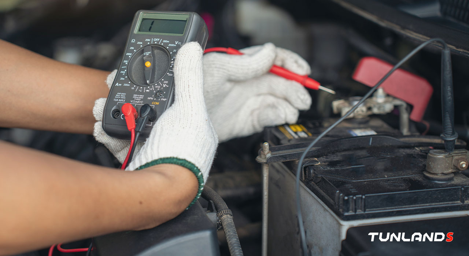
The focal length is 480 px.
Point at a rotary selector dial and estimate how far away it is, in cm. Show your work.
Position in the image: (148, 65)
Edges: (130, 80), (167, 50)
Size in the image = √((167 − 130)² + (80 − 50)²) = 48 px
Real size ≈ 4.9 cm
Distance = focal length × real size / size in the image = 480 × 4.9 / 48 = 49.0 cm
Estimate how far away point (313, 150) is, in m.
0.453
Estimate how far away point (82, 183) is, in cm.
33.5
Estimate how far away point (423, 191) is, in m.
0.388
